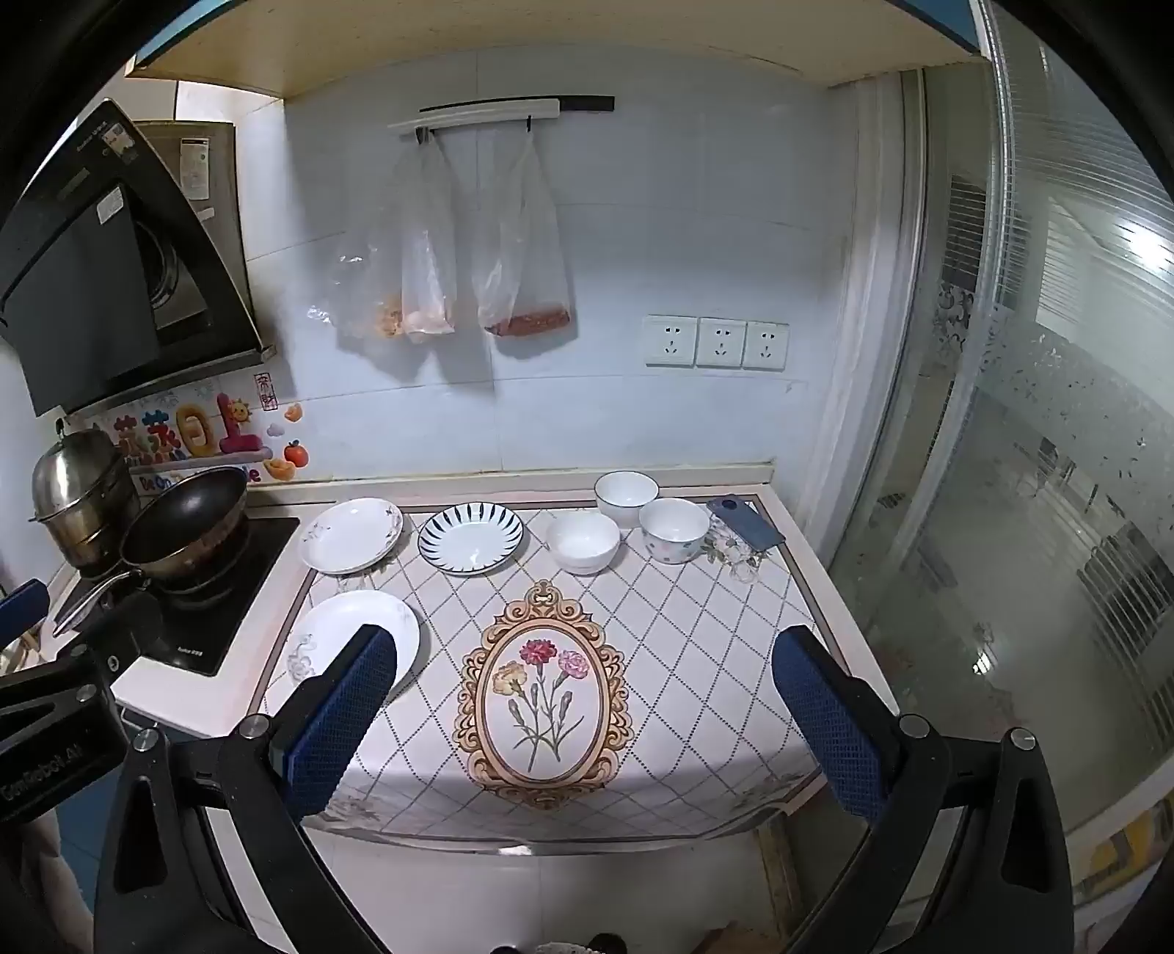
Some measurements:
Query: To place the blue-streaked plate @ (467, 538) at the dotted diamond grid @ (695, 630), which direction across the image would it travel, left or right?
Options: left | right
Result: right
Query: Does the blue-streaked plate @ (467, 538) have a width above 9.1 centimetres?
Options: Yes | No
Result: Yes
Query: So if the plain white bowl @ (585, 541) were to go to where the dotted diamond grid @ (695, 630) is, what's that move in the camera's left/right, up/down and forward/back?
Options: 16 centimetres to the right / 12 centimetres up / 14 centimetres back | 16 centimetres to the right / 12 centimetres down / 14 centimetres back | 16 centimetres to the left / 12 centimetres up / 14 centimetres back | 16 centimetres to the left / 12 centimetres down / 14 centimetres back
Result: 16 centimetres to the right / 12 centimetres down / 14 centimetres back
